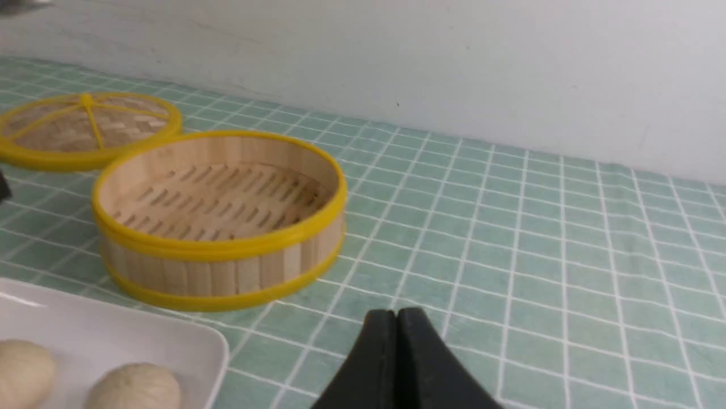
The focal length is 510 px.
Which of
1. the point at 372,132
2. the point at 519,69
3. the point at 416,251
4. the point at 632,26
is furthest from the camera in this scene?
the point at 372,132

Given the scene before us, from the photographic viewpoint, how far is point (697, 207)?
665mm

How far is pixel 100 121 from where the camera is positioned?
2.182 feet

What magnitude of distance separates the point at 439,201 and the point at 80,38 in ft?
2.498

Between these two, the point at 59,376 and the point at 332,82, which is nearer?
the point at 59,376

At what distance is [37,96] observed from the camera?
0.847m

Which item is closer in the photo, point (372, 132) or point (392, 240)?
point (392, 240)

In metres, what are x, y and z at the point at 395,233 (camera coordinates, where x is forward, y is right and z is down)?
(0.566, 0.024, 0.021)

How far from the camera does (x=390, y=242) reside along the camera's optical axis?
549 mm

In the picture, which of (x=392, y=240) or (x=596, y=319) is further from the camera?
(x=392, y=240)

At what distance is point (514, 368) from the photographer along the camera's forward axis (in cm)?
40.8

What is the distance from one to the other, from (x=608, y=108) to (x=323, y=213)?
1.601 feet

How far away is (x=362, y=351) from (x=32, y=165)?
649mm

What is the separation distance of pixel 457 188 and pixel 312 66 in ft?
1.116

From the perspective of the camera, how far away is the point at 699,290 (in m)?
0.514

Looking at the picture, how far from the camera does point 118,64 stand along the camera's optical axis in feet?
3.132

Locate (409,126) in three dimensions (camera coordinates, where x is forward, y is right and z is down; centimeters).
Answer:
(83.7, 5.8, -14.3)

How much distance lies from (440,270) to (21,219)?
16.78 inches

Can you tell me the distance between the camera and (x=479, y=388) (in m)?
0.080

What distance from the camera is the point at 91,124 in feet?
2.114

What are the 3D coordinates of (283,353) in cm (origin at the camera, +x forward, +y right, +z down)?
(40.2, -7.1, 10.8)

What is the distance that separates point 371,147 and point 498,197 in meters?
0.207

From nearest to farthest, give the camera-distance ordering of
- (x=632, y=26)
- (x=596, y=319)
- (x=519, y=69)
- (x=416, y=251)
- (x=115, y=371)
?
(x=115, y=371) → (x=596, y=319) → (x=416, y=251) → (x=632, y=26) → (x=519, y=69)
